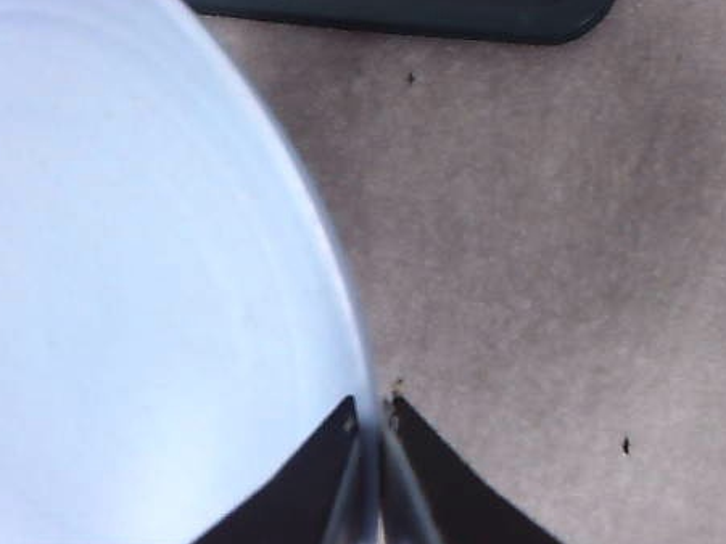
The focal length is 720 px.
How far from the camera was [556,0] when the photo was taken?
27.9 cm

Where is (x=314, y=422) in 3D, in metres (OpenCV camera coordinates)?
(-0.010, 0.032, 0.152)

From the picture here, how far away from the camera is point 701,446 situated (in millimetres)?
251

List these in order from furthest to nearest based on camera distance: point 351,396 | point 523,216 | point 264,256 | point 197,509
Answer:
point 523,216 → point 197,509 → point 264,256 → point 351,396

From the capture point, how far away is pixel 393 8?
0.991ft

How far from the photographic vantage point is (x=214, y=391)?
17.0cm

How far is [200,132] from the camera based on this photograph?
151mm

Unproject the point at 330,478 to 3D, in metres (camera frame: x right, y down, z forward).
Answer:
(-0.004, 0.028, 0.097)

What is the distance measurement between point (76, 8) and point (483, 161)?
17.5 centimetres

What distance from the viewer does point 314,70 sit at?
0.321 meters

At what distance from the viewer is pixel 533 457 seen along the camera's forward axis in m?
0.272

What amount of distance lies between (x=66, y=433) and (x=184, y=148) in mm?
90

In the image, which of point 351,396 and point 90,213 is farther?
point 90,213

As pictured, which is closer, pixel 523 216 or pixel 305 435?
pixel 305 435

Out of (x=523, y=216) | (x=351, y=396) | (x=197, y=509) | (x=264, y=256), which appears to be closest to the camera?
(x=351, y=396)

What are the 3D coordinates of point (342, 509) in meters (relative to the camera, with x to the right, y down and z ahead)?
(-0.003, 0.031, 0.095)

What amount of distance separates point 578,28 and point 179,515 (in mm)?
219

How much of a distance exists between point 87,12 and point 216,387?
8.5cm

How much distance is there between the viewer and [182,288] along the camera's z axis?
0.168m

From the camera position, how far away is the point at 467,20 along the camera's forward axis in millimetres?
289

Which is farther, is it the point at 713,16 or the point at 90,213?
the point at 713,16

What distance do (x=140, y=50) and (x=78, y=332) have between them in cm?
7.6
